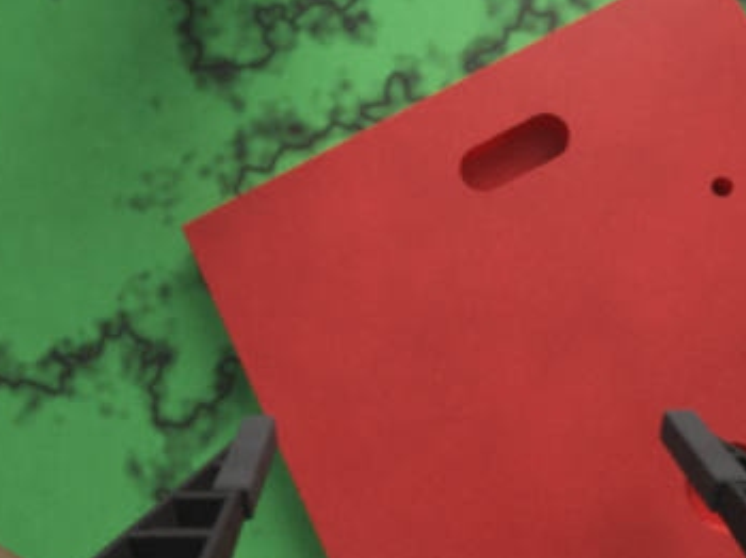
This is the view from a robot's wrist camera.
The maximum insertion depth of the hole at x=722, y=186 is 6 mm.
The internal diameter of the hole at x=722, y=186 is 6 mm.
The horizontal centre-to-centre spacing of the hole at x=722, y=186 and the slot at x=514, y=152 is 56 mm.
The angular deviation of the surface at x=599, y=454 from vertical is 90°.
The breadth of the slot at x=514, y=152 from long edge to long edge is 14 mm.
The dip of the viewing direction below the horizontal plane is 77°.
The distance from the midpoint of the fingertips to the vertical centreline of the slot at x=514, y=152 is 74 mm.
